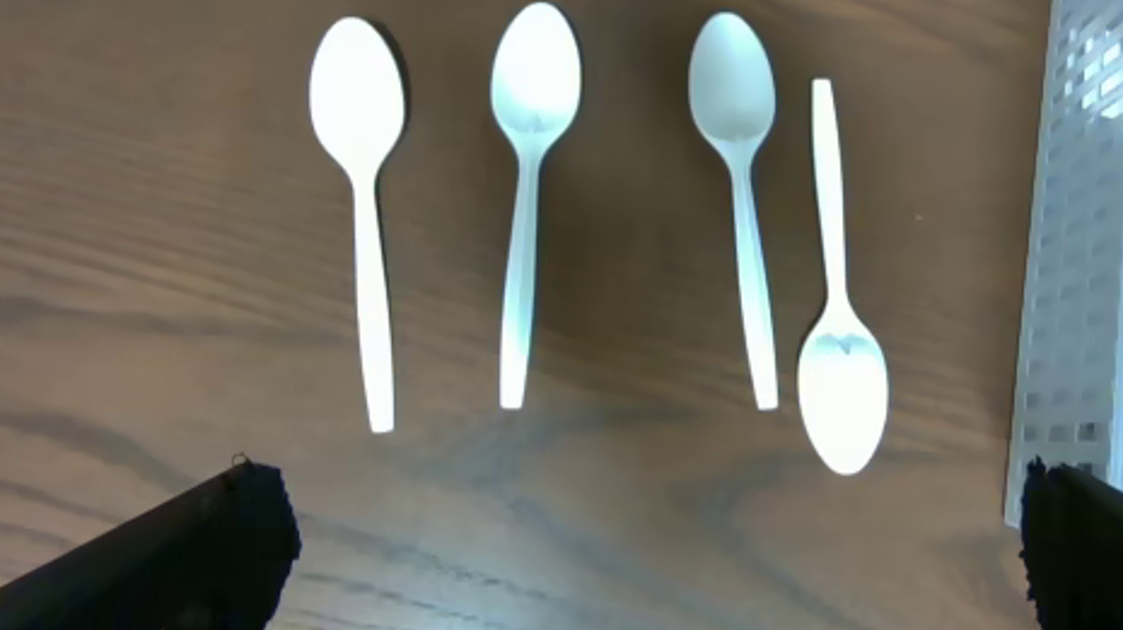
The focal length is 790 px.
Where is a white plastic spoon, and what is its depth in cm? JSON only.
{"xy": [356, 73], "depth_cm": 32.5}
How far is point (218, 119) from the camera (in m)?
0.324
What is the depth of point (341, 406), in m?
0.301
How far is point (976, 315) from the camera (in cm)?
33.3
